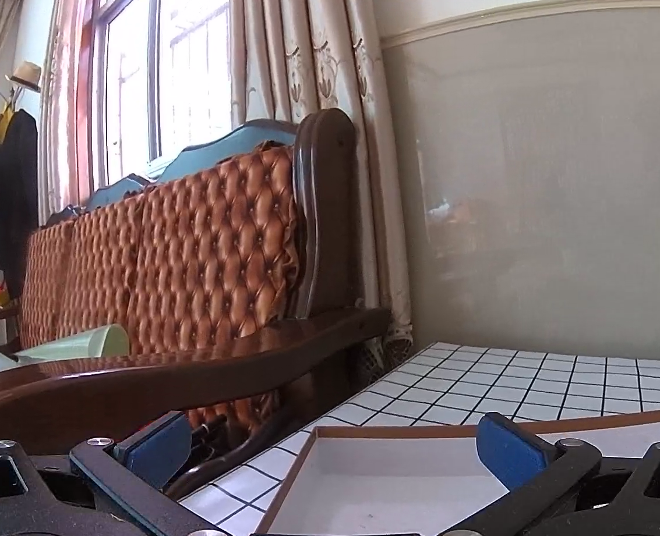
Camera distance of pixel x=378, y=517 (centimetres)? ~26.6 centimetres
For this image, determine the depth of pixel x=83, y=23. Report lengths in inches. ~62.7 inches
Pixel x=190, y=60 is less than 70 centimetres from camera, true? no
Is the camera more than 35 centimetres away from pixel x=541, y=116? yes
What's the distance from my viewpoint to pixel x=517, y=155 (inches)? ~24.4 inches
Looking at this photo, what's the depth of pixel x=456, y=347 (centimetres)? ~65.2 centimetres
